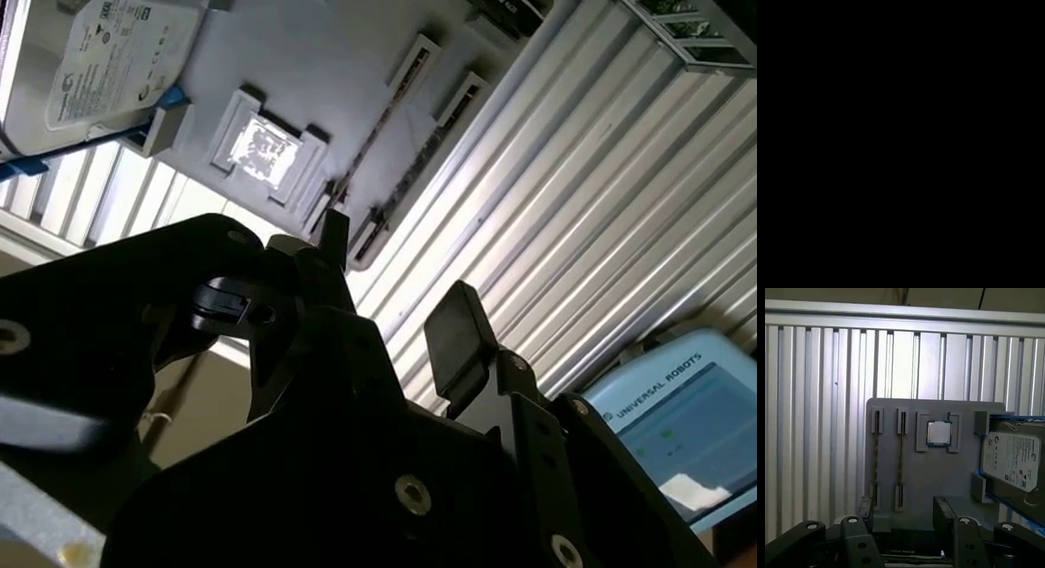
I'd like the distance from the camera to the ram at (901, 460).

about 33.7 centimetres

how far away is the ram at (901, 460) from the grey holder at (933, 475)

about 5.5 centimetres

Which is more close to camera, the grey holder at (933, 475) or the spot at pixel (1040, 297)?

the grey holder at (933, 475)

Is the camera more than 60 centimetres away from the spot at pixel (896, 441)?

no

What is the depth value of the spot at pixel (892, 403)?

about 33.5 centimetres

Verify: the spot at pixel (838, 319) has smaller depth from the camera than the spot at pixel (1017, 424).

no

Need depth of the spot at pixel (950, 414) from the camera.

about 33.5 centimetres

